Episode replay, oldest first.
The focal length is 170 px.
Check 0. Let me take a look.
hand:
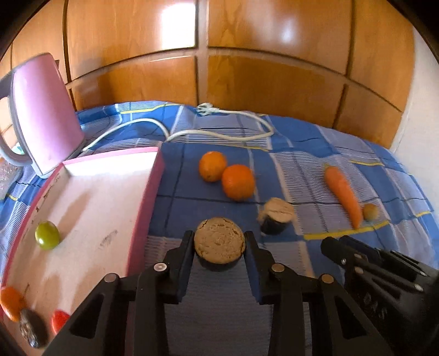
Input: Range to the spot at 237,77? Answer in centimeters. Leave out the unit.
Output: 31.8
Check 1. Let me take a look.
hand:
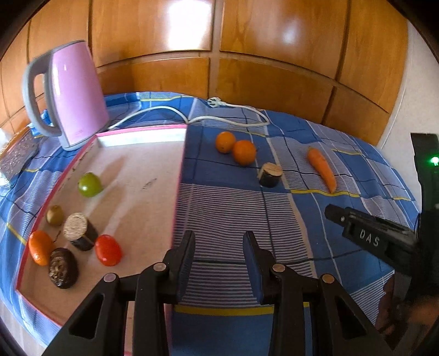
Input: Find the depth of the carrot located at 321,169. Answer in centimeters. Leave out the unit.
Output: 25.8
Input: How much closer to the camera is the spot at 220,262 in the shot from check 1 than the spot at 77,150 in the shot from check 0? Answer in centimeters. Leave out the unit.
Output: 9.1
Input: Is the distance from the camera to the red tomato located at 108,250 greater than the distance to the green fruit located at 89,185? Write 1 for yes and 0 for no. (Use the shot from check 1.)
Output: 0
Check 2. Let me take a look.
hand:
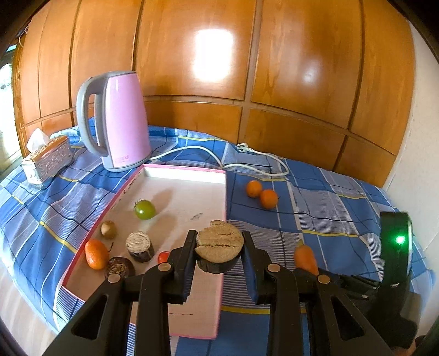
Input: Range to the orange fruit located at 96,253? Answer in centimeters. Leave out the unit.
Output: 15.5
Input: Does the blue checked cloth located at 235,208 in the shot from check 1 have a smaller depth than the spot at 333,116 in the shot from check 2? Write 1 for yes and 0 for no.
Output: 1
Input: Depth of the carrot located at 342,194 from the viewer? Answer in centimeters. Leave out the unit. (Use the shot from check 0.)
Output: 18.0
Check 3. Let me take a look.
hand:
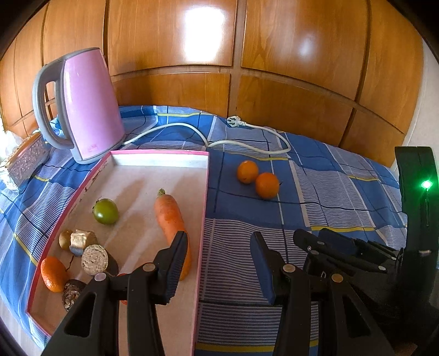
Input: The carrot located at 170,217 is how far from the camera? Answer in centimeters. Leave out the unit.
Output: 17.1
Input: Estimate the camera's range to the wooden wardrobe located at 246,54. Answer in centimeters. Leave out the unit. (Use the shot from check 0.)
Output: 27.9
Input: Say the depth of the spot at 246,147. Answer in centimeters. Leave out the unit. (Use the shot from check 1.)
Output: 24.2
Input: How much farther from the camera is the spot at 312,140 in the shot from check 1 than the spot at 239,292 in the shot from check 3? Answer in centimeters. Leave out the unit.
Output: 19.4
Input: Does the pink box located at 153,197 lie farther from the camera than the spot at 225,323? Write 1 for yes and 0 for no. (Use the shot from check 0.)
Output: 1
